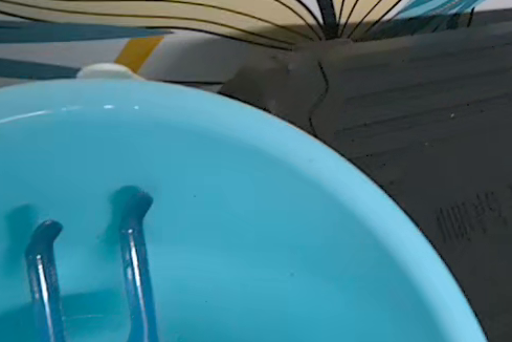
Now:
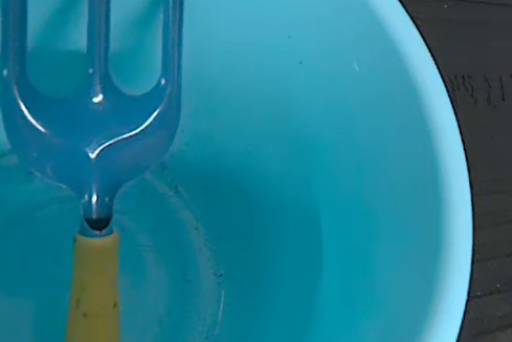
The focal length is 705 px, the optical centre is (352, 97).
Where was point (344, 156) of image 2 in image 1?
out of view
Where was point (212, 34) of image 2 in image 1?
[184, 249]
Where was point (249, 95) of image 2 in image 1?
[242, 312]
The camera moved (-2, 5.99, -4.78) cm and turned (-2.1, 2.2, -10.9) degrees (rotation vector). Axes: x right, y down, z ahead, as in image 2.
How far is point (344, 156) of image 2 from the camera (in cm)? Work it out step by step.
Same point in image 1: out of view, so can't triangulate
Estimated depth ≈ 30.1 cm
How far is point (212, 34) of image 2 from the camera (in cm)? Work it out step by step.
Same point in image 1: (184, 249)
Lens distortion: small, but non-square pixels can throw off triangulation
Estimated depth ≈ 31.2 cm
